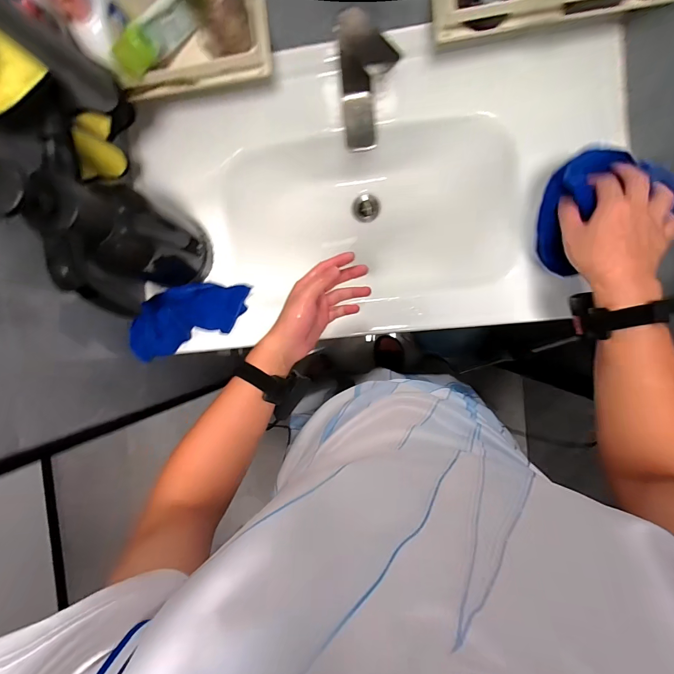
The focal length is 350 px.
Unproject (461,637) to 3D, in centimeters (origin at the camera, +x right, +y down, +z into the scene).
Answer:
(6.0, 14.5, 16.6)

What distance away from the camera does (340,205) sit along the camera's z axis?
0.745m

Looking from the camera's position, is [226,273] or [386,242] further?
[386,242]

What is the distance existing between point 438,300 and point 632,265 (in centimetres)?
37.3

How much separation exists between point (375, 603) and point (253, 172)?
0.656 meters

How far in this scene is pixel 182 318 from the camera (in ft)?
2.006

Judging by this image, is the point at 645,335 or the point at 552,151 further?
the point at 552,151

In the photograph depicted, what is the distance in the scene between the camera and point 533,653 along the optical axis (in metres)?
0.157

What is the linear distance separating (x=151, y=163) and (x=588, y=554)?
78.0 centimetres

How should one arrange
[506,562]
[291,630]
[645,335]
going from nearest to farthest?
[291,630], [506,562], [645,335]

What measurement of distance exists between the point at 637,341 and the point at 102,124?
72.5 cm

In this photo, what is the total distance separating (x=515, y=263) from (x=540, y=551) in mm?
525

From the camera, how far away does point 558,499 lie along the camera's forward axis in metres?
0.246

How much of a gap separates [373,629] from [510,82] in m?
0.819

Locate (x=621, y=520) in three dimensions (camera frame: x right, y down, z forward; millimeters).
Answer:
(177, 114, 216)

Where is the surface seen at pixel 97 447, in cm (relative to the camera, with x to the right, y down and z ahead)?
(-94.5, 43.5, 136.6)

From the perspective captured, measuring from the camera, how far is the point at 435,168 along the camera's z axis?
0.660m

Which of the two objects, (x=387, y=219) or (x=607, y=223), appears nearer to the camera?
(x=607, y=223)

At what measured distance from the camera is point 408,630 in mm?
173

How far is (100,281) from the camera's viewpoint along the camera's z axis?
0.429 meters

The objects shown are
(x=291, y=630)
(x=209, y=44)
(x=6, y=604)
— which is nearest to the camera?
(x=291, y=630)

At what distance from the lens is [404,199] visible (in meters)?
0.715

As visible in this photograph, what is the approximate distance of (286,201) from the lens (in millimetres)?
702
